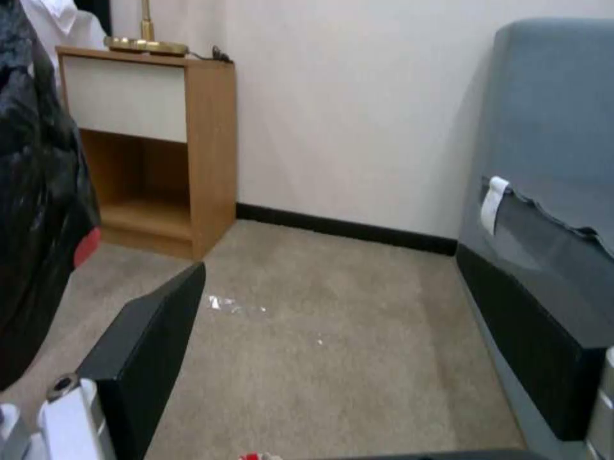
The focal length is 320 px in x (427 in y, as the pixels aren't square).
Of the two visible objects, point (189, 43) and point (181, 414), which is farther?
point (189, 43)

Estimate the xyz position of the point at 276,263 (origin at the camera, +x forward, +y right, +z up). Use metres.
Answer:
(0.991, -0.095, -0.087)

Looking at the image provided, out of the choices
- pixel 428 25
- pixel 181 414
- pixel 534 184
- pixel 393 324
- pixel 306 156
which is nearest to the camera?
pixel 181 414

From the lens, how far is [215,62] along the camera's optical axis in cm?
95.0

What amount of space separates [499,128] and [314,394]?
28.15 inches

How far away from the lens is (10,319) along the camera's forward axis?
229mm

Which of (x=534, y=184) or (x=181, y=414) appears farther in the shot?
(x=534, y=184)

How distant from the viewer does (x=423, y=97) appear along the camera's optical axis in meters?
1.018

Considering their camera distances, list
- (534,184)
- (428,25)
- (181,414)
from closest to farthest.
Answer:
(181,414)
(534,184)
(428,25)

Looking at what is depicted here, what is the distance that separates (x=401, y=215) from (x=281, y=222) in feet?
1.473

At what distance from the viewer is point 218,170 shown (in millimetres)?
1037

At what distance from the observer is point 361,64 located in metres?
1.029

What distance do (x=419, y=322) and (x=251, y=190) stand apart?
0.709 m

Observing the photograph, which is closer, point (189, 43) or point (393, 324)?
point (393, 324)

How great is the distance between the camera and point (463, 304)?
896 mm

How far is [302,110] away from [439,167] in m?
0.492

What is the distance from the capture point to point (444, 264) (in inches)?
42.59

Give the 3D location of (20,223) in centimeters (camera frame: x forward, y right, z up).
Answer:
(22.9, -21.0, 0.2)

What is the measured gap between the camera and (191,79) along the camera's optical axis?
0.827m

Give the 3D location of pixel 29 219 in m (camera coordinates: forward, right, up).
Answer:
(0.237, -0.211, 0.004)

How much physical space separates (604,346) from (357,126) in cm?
105.2

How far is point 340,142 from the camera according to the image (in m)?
1.106

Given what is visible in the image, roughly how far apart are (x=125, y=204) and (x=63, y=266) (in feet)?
2.978
